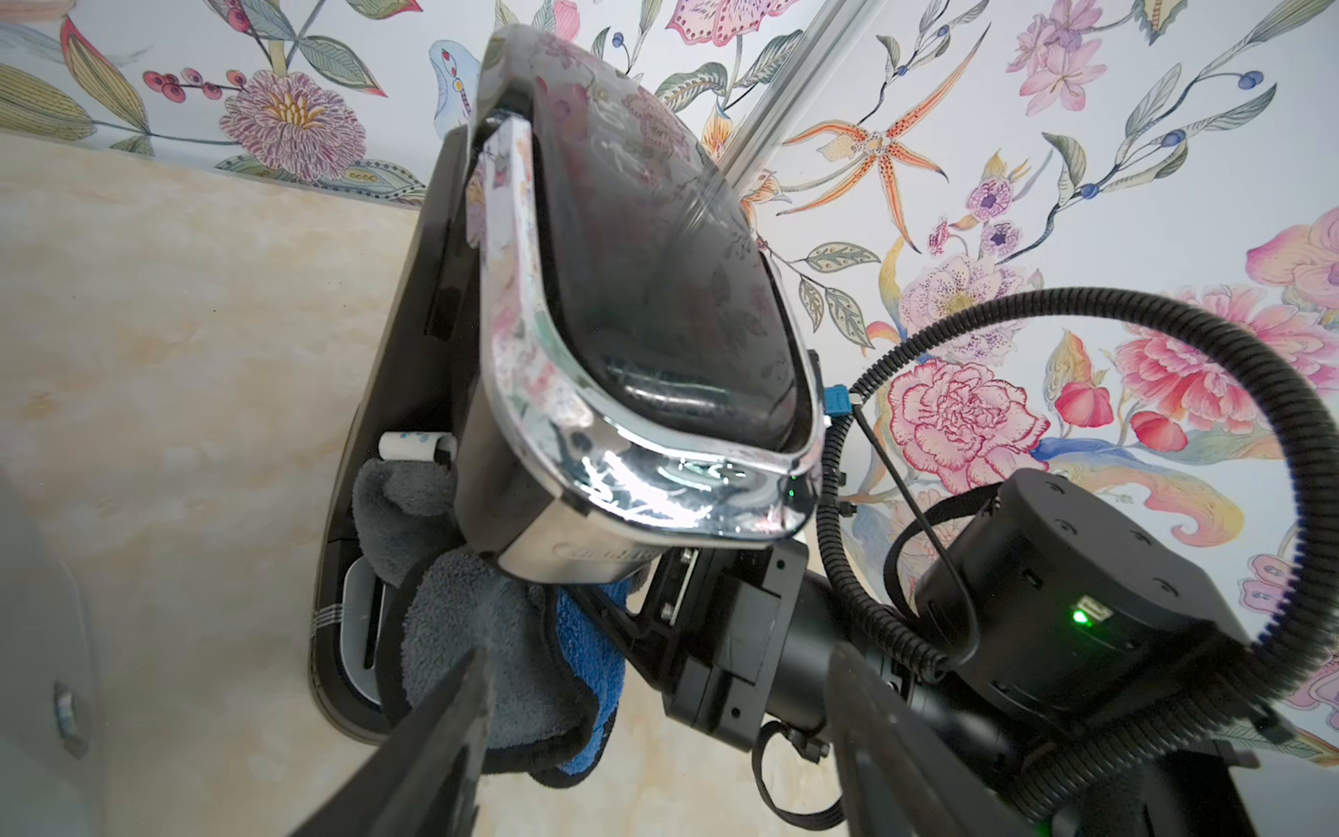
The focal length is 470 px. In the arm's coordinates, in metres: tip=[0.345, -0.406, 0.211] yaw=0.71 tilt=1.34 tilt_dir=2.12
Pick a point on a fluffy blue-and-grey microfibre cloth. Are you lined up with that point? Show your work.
Fluffy blue-and-grey microfibre cloth: at (498, 637)
Going straight down, the gripper lands at: (412, 818)
Gap right in the image ≈ -0.009 m (as if seen from straight overhead; perspective puts the point's pixel right of the landing spot)
Gap up in the image ≈ 0.037 m
Image right, in the arm's axes = (cos(yaw), sin(yaw)) = (cos(0.71), sin(0.71)) = (0.758, 0.652)
Image up, in the arm's axes = (-sin(yaw), cos(yaw)) = (-0.652, 0.758)
Move = gap right × image right + gap up × image up = -0.009 × (0.758, 0.652) + 0.037 × (-0.652, 0.758) = (-0.031, 0.022) m
Target = tip + move = (0.345, -0.406) + (-0.031, 0.022) = (0.314, -0.384) m
Length of the move = √((-0.031)² + 0.022²) = 0.038 m
Lined up (within 0.02 m)? 0.038 ≥ 0.02, so no
